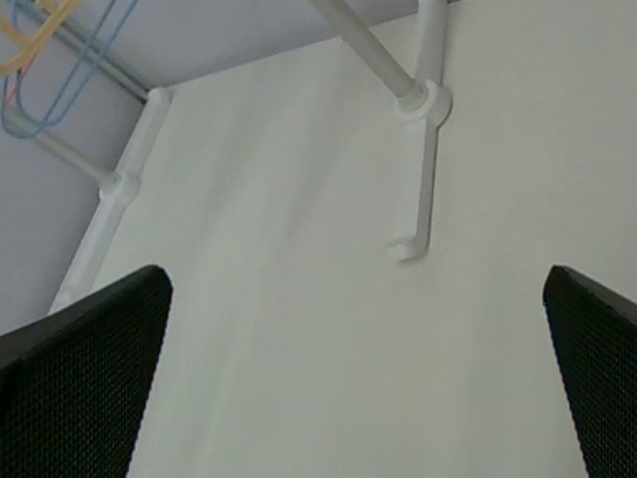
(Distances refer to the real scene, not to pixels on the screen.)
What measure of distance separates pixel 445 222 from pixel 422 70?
0.627ft

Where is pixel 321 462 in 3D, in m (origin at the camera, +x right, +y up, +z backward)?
(0.004, -0.192, -0.573)

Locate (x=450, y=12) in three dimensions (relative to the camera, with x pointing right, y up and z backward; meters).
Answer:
(0.156, 0.268, -0.739)

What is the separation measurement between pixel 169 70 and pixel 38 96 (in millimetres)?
201

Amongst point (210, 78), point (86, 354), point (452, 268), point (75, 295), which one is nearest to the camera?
point (86, 354)

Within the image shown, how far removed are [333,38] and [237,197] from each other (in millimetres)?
254

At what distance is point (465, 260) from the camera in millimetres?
573

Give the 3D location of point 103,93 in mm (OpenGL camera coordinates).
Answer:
(-357, 243, -1085)

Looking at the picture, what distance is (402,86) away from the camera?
2.122 ft

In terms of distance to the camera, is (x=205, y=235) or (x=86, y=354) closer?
(x=86, y=354)

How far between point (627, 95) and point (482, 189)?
0.15 m

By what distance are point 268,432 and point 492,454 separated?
0.23 m

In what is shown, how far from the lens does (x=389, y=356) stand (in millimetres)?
577

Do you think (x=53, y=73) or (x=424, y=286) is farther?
(x=53, y=73)

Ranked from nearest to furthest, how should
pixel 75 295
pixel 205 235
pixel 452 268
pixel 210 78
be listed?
pixel 452 268, pixel 205 235, pixel 75 295, pixel 210 78

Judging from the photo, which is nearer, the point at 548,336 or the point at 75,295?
the point at 548,336

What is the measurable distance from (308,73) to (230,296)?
32.0cm

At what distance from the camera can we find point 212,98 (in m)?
0.98

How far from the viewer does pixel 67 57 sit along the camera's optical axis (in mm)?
1038

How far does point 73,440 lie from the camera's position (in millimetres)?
106

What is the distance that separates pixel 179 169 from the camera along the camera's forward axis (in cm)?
94.6

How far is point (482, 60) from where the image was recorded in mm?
672

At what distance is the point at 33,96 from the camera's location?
3.263ft
